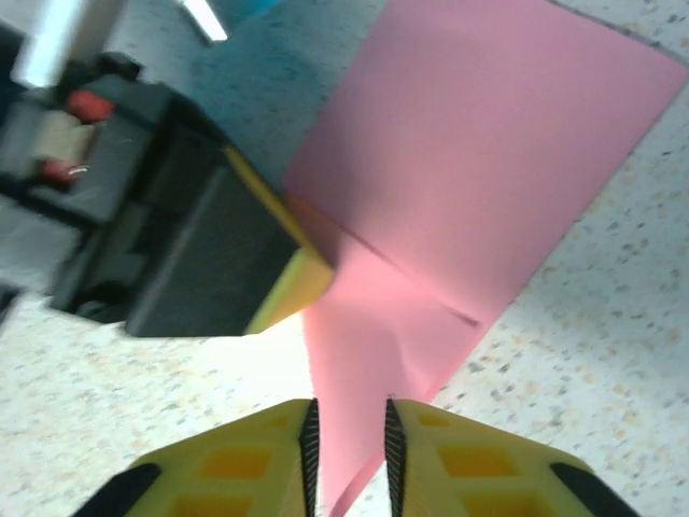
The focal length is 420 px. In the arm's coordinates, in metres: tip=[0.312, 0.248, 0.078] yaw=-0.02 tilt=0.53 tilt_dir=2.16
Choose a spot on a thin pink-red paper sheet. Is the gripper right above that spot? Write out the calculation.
Thin pink-red paper sheet: at (479, 119)
Spot straight below the gripper: (411, 349)
Offset right in the picture ~ 0.025 m
Offset up in the picture ~ 0.083 m
Picture right, in the arm's axes = (cos(yaw), sin(yaw)) = (cos(-0.02), sin(-0.02)) = (1.000, -0.020)
Picture up, in the arm's axes = (-sin(yaw), cos(yaw)) = (0.020, 1.000)
Move = offset right * picture right + offset up * picture up = 0.025 * (1.000, -0.020) + 0.083 * (0.020, 1.000) = (0.027, 0.083) m
Target = tip + move = (0.312, 0.248) + (0.027, 0.083) = (0.339, 0.331) m
Length of the move = sqrt(0.027**2 + 0.083**2) = 0.087 m
Lined up (within 0.02 m)? 0.087 >= 0.02, so no
